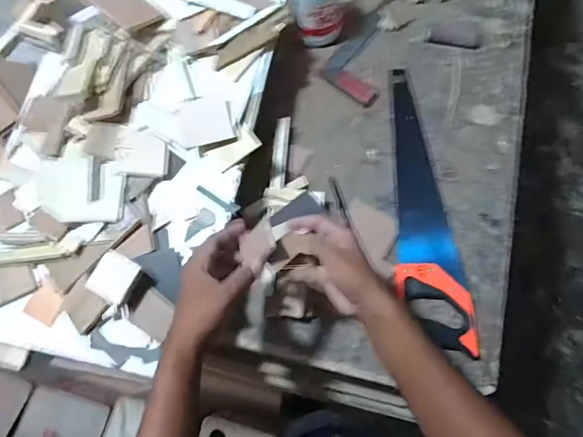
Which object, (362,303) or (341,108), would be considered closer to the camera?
(362,303)

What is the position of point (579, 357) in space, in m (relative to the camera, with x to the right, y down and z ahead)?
(0.967, 0.469, 1.389)

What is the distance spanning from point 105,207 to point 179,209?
10.4cm

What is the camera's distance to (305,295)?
26.50 inches

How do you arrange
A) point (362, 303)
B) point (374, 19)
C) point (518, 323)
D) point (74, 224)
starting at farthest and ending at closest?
point (518, 323)
point (374, 19)
point (74, 224)
point (362, 303)

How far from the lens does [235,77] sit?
0.66m

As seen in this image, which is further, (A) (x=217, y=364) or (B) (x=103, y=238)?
(A) (x=217, y=364)

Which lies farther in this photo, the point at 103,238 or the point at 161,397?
the point at 103,238

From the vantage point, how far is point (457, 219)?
0.73 m

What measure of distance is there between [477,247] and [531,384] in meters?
0.98

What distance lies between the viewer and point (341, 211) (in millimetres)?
725

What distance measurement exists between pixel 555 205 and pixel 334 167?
1.03m

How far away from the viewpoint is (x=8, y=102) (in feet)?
2.49

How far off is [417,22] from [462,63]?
124mm

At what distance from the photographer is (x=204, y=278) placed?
0.48 m

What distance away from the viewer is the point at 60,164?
63.3 centimetres

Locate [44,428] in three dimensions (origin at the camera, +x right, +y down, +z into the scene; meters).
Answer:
(-0.653, 0.557, 1.099)

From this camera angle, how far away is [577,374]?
1.38 metres

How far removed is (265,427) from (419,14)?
1140 mm

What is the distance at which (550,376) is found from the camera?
136.8 centimetres

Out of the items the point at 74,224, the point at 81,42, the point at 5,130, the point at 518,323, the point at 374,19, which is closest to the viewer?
the point at 74,224

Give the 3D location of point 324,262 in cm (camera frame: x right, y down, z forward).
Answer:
(3.8, 5.1, 47.7)

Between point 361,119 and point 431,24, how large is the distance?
247 mm
